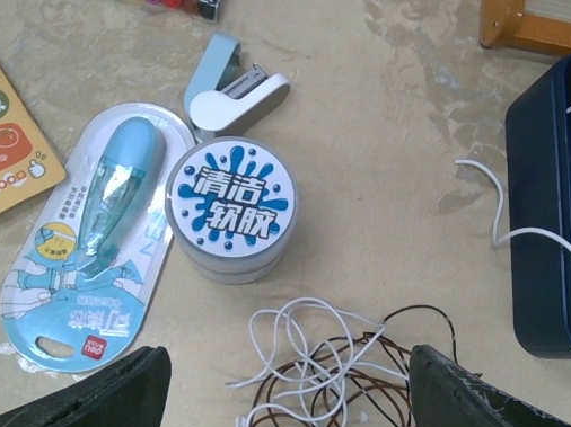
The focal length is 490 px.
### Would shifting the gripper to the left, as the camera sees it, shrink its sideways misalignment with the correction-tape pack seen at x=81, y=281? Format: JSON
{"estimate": "yes"}

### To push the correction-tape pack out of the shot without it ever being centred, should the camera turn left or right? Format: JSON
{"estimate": "right"}

